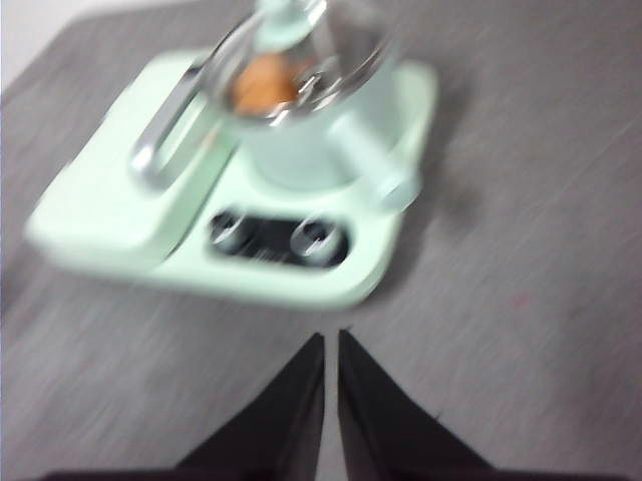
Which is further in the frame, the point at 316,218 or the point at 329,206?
the point at 329,206

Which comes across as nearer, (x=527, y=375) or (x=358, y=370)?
(x=358, y=370)

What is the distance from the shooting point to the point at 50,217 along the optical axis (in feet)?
1.392

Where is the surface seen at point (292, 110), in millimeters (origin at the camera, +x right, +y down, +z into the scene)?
(-26, -91, 320)

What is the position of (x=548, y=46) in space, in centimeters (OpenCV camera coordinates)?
(23.6, -20.8, 49.0)

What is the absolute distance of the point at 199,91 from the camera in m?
0.424

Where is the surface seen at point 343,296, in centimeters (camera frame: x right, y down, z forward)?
(1.1, 4.2, 33.5)

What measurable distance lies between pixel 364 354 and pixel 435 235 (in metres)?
0.305

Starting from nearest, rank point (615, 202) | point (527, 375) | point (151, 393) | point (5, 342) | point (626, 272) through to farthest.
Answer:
1. point (527, 375)
2. point (626, 272)
3. point (615, 202)
4. point (151, 393)
5. point (5, 342)

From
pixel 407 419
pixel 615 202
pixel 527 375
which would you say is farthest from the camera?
pixel 615 202

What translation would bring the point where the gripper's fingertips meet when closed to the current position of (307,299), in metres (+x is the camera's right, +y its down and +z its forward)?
(-0.018, 0.017, 0.224)

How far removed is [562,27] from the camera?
1.640 feet

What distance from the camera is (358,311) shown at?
37.7cm

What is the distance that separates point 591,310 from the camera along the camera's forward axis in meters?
0.324

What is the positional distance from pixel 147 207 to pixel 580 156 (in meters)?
0.380

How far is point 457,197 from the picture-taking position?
41.3 cm

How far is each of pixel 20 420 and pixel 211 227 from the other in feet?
0.838

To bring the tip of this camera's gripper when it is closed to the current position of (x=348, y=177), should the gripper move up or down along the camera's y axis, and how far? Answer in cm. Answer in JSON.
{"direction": "up", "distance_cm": 8.1}

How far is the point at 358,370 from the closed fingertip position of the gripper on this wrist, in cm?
2.6

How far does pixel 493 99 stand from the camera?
1.539 feet

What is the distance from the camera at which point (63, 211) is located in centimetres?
42.4

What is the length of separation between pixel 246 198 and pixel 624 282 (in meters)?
0.307

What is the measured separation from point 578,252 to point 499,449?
0.162 meters

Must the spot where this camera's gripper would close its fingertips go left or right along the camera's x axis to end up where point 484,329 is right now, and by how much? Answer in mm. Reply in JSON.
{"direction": "right", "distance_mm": 115}

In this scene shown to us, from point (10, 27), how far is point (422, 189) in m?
1.090

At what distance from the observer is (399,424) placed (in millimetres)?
77

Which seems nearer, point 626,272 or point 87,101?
point 626,272
